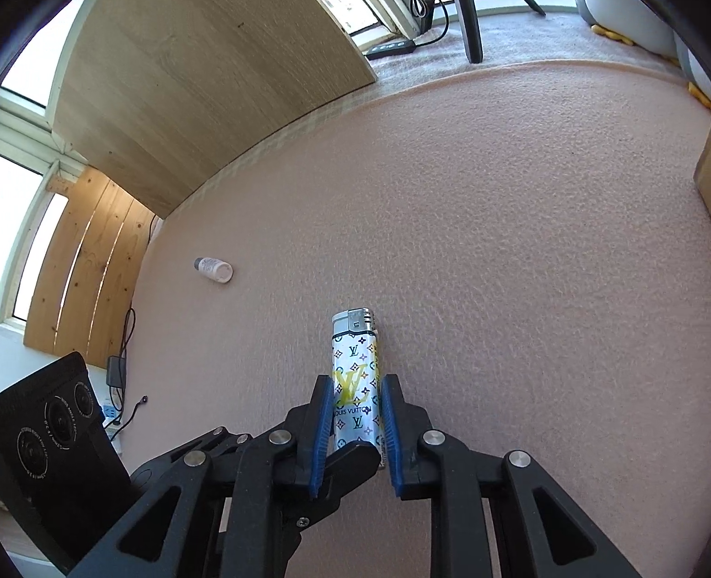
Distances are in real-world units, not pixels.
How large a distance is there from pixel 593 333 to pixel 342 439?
0.399ft

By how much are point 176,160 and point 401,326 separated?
0.47m

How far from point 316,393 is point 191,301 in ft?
0.89

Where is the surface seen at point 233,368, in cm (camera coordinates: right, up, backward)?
(-10.3, -6.5, -21.5)

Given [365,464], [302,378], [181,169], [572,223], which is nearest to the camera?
[365,464]

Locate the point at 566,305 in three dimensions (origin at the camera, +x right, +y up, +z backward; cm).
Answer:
(9.7, -0.5, -10.4)

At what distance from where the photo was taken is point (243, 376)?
0.20m

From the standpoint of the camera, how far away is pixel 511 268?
0.12 m

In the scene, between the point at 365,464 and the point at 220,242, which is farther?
the point at 220,242

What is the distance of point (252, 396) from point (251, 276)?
103 millimetres

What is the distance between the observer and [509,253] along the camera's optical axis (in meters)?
0.13

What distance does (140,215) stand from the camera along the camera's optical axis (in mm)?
540

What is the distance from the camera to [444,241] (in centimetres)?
14.9

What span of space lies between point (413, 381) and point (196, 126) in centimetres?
43.1

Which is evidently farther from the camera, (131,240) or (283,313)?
(131,240)

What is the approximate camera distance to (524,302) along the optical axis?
4.57 inches

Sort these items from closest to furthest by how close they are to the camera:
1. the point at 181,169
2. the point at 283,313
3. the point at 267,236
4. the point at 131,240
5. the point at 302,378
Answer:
1. the point at 302,378
2. the point at 283,313
3. the point at 267,236
4. the point at 181,169
5. the point at 131,240

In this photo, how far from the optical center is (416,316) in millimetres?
145

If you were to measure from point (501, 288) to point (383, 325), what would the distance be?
0.07 meters

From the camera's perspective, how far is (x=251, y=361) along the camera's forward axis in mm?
204

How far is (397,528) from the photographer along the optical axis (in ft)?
0.35

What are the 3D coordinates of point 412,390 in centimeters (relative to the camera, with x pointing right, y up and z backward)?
(2.8, -5.0, -13.2)
